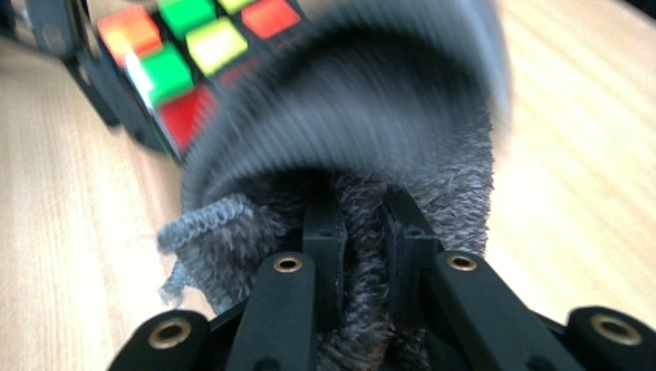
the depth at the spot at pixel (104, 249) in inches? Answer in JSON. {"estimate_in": 6.8}
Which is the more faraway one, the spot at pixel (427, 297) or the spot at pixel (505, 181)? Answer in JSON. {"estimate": "spot at pixel (505, 181)"}
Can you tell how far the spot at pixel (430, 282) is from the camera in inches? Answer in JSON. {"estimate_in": 2.7}
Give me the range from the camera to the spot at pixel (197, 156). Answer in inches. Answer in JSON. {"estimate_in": 3.5}
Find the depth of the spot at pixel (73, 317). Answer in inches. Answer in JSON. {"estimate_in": 6.1}
